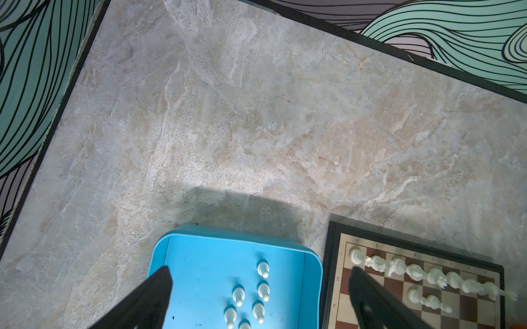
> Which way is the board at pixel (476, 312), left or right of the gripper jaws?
Right.
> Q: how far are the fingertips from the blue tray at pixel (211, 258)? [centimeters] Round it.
17 centimeters.
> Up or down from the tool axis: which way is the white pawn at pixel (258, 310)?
Down.
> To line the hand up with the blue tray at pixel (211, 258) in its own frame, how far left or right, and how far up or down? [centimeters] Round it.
6 centimeters to the left, 12 centimeters down.
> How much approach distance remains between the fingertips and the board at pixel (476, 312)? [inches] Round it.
4 inches.
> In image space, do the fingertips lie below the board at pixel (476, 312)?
No.
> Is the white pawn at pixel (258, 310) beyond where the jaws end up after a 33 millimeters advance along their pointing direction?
Yes.
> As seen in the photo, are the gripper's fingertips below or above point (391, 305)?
Above.
